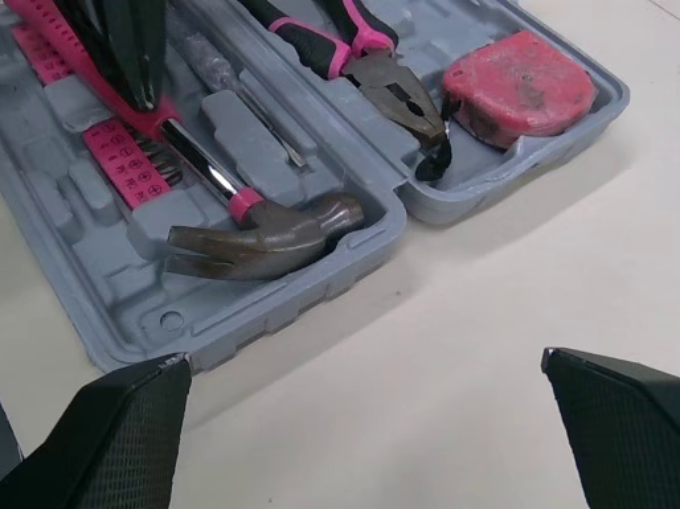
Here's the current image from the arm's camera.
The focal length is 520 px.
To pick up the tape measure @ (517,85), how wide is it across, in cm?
Approximately 6.1 cm
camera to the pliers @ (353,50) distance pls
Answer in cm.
Approximately 24.6 cm
